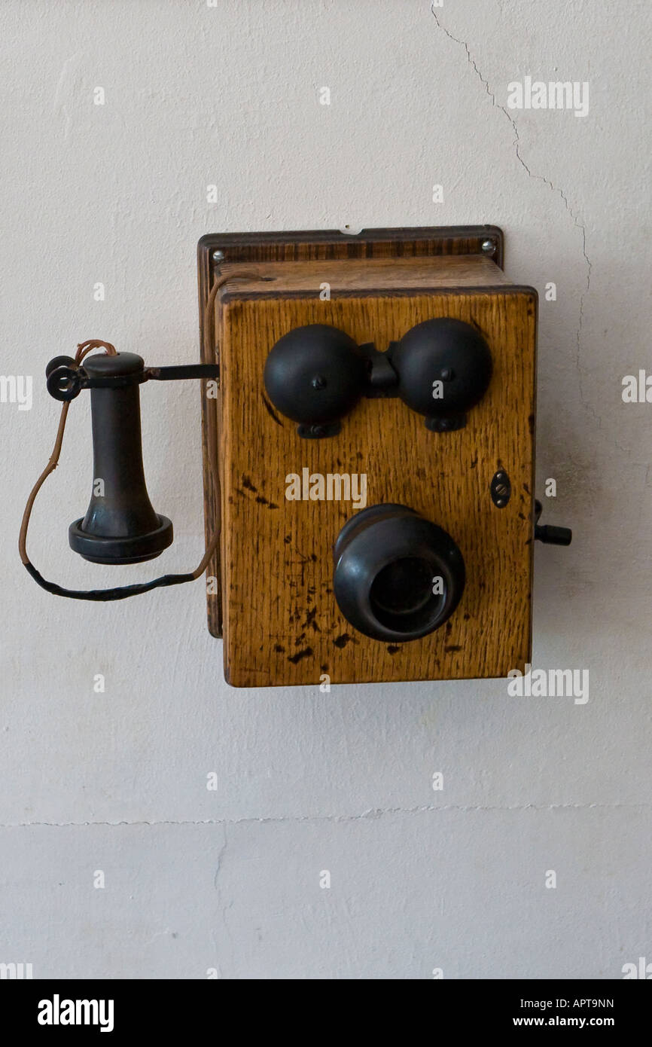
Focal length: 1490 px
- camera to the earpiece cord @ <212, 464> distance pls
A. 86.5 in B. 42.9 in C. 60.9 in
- B.
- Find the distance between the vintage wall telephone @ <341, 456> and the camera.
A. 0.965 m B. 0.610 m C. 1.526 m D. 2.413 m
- A.
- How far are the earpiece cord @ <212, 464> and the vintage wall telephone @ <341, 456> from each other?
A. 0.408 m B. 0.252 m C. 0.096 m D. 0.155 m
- D.
